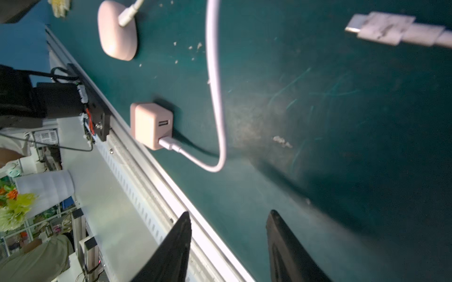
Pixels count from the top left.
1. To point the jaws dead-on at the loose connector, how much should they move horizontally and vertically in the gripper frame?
Right 0.076 m, up 0.095 m
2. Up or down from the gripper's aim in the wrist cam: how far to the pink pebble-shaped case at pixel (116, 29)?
Up 0.104 m
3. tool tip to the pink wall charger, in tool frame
Left 0.081 m, up 0.019 m, forward 0.091 m
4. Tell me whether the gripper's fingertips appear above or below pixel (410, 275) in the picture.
Above
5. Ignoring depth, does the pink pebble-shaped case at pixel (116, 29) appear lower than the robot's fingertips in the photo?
No
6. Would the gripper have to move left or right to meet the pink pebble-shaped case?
Left
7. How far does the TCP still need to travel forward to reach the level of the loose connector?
0.029 m
